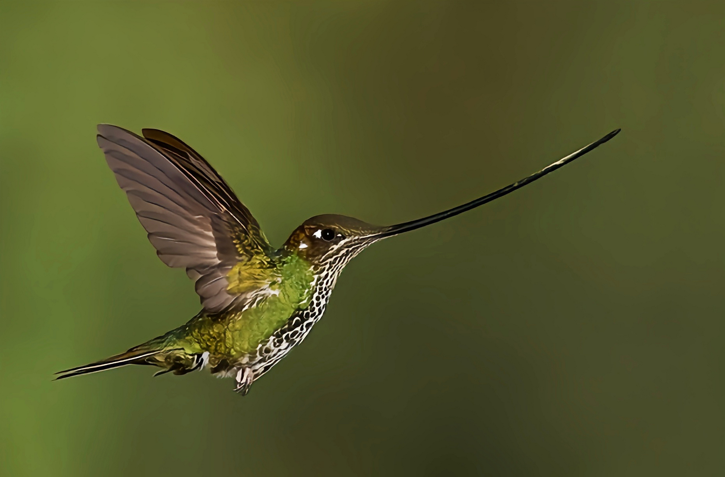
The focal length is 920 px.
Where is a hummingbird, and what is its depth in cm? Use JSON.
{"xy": [238, 259], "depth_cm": 32.4}
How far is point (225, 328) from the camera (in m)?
0.329
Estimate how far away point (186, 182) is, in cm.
30.5
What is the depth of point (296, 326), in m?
0.322
